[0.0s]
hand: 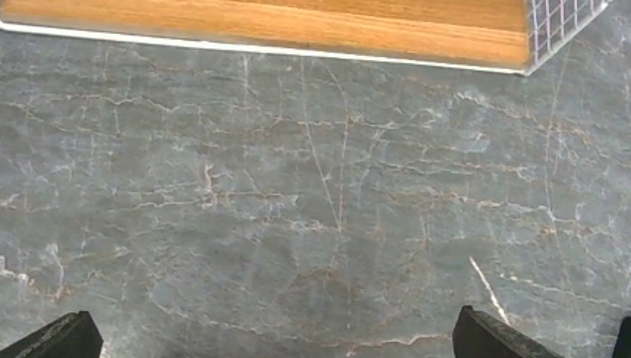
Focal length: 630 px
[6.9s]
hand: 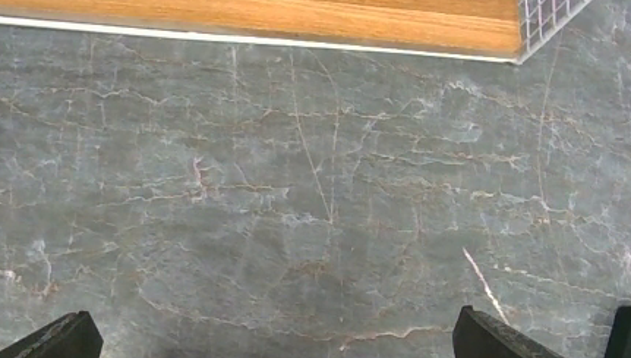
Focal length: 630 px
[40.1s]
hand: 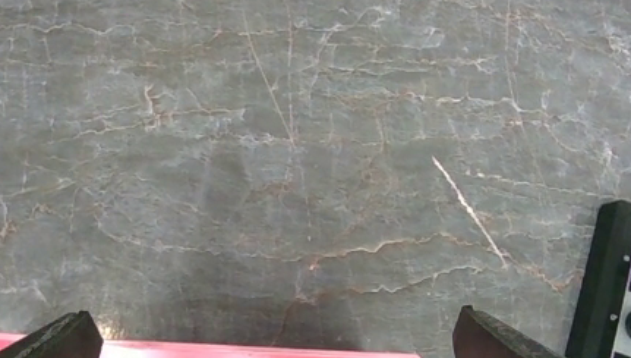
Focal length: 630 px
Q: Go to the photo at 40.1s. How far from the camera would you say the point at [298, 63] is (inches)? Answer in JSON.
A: {"estimate_in": 13.3}
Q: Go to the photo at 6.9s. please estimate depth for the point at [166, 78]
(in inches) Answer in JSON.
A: {"estimate_in": 13.1}
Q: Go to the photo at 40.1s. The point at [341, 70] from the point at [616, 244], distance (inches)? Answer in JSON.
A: {"estimate_in": 6.6}
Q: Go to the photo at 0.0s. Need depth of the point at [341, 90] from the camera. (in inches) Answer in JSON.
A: {"estimate_in": 14.2}
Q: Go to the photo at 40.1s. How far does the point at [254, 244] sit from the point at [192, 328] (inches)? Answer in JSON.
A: {"estimate_in": 2.0}
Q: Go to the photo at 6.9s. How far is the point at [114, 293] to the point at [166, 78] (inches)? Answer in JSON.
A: {"estimate_in": 4.5}
